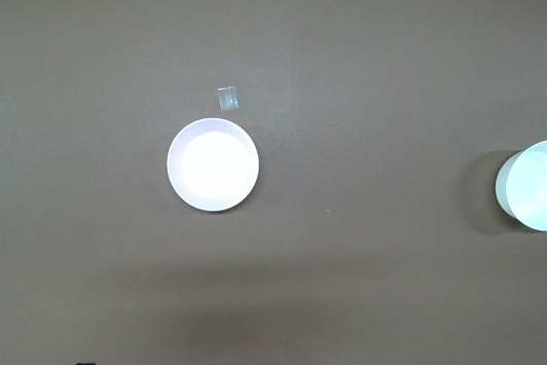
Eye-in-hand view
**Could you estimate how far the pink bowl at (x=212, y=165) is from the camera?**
Around 55.4 centimetres.

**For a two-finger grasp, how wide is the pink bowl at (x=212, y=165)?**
Just about 12.3 centimetres.

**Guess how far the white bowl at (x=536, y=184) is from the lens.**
Roughly 54.3 centimetres from the viewpoint.

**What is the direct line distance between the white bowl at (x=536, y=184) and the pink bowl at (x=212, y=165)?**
About 44.7 centimetres, straight-line.

